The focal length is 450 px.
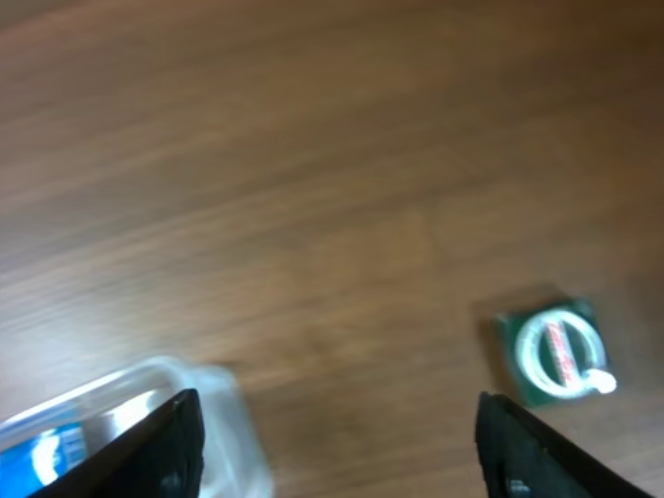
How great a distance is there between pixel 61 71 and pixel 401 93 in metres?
0.307

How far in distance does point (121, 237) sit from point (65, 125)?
0.391ft

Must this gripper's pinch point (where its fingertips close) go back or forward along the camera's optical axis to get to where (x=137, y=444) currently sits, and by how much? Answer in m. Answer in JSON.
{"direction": "back", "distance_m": 0.026}

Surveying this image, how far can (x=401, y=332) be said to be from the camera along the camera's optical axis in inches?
13.24

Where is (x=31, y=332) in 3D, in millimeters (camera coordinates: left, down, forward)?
(242, 67, 369)

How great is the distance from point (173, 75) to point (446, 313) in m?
0.309

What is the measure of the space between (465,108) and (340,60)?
11.4 cm

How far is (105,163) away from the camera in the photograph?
0.391m

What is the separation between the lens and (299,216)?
0.363 m

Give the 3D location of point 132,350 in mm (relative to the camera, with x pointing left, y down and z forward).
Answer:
(156, 80, 357)

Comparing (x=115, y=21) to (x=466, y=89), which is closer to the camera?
(x=466, y=89)

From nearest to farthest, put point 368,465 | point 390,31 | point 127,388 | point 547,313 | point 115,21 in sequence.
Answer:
1. point 547,313
2. point 368,465
3. point 127,388
4. point 390,31
5. point 115,21

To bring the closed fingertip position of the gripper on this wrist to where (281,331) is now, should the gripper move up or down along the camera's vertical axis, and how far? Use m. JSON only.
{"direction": "down", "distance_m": 0.029}

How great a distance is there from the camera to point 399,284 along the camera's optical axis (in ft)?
1.127

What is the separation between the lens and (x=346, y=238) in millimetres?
355

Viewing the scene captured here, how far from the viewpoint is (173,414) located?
0.260 ft

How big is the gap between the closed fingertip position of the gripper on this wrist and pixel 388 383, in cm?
24.7

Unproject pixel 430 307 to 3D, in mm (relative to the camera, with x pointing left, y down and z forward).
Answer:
(-75, 45, 337)

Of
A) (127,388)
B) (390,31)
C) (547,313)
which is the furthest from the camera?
(390,31)

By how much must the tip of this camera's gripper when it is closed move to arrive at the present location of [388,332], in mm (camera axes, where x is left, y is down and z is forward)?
(-39, 29, 243)

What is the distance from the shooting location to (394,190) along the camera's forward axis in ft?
1.174

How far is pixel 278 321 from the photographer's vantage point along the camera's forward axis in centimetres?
34.8

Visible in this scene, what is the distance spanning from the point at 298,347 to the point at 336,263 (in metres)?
0.071

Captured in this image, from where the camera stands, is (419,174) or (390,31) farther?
(390,31)

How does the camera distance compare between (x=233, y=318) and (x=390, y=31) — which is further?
(x=390, y=31)

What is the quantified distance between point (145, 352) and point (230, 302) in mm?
76

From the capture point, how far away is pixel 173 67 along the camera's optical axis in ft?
1.318
